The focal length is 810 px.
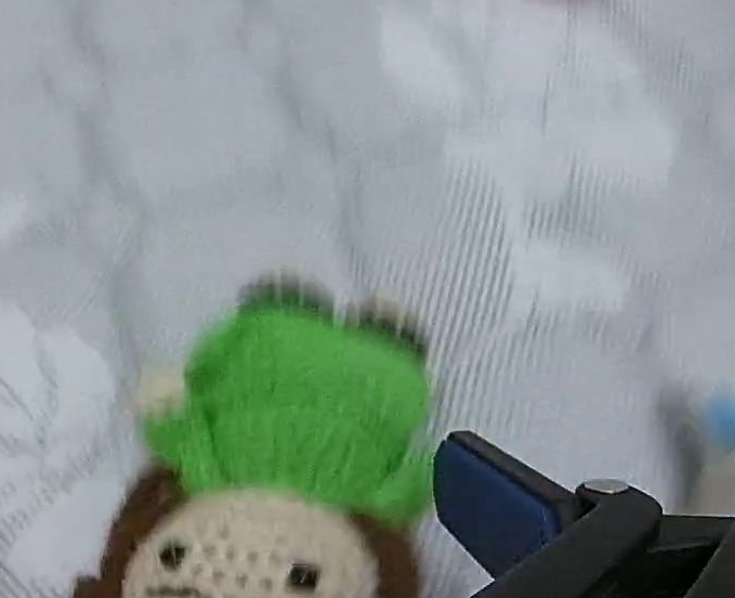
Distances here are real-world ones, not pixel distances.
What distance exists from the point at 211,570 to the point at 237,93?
185mm

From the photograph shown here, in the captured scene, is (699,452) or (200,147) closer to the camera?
(699,452)

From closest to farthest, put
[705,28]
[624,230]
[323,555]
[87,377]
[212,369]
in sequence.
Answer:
[323,555]
[212,369]
[87,377]
[624,230]
[705,28]

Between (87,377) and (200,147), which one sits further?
(200,147)

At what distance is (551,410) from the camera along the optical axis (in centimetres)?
22.6

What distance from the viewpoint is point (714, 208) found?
0.27 meters

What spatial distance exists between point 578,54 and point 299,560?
0.23 metres

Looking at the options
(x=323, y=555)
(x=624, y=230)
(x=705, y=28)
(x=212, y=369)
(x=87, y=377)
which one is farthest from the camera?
(x=705, y=28)

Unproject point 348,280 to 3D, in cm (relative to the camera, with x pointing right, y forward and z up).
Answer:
(-0.6, 24.5, 0.6)

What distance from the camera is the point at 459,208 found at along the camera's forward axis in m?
0.26

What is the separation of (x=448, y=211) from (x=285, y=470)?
11.2 cm

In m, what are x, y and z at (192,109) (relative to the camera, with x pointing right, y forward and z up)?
(-0.061, 0.278, 0.067)

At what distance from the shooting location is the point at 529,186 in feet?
0.87

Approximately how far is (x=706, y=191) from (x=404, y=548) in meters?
0.17

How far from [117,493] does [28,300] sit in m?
0.07

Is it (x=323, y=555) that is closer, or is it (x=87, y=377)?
(x=323, y=555)

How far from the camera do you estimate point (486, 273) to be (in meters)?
0.25

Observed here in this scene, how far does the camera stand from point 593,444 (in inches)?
8.72

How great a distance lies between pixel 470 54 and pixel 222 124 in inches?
3.85

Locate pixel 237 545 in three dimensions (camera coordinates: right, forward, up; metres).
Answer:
(-0.024, 0.152, -0.048)

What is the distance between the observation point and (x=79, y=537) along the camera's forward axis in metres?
0.20

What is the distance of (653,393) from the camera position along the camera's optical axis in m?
0.23

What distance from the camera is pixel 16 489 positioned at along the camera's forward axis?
0.667ft
